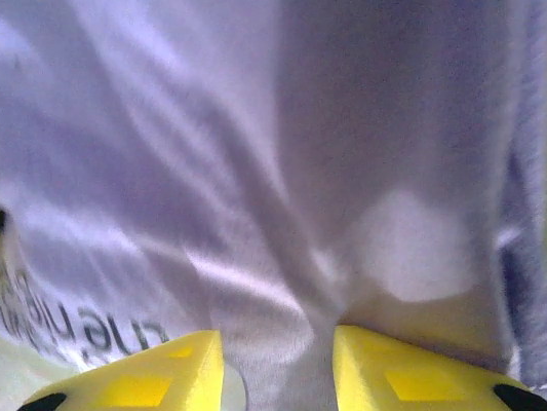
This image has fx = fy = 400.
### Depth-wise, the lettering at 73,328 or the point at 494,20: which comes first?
the point at 494,20

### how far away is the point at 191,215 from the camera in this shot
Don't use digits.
eleven centimetres

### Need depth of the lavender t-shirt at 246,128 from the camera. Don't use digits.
nine centimetres

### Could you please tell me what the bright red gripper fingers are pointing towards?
The fingers are yellow; they point towards fabric.

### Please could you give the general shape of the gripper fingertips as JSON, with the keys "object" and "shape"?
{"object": "gripper fingertips", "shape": "tapered wedge"}

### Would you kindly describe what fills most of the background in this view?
Most of the view is filled by creased, pale purplish-grey fabric seen up close.

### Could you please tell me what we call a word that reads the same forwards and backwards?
A palindrome

